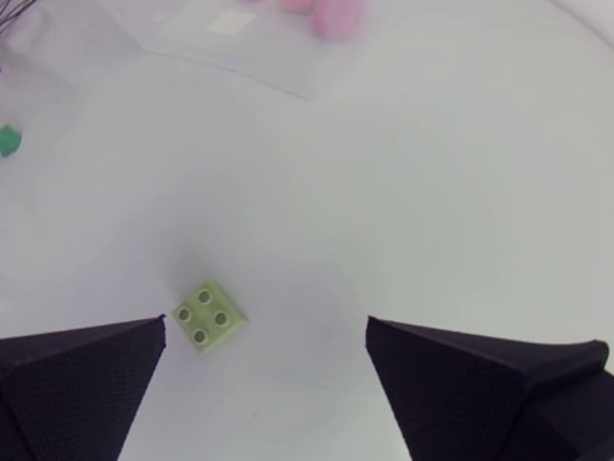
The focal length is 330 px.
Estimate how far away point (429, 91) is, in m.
0.215
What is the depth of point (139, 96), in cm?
27.2
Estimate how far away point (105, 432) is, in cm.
6.4
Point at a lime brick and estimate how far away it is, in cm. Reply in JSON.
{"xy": [208, 315], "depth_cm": 19.0}
